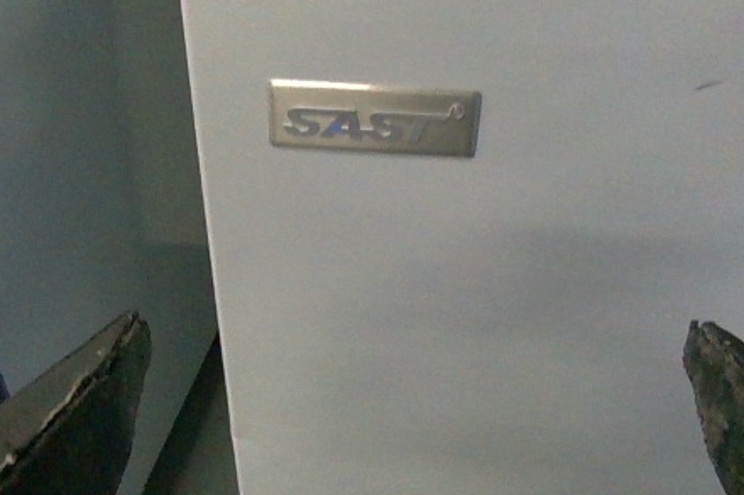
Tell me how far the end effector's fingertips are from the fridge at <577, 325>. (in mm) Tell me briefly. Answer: The fingertips are 188mm from the fridge at <577, 325>.
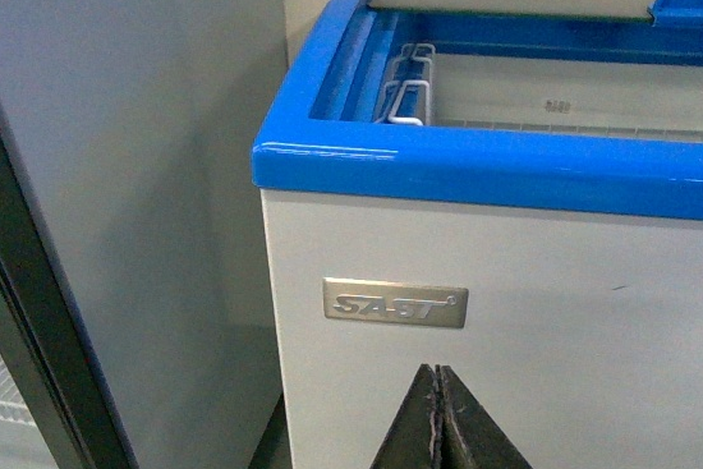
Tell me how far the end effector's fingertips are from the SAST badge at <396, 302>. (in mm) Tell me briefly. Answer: The fingertips are 161mm from the SAST badge at <396, 302>.
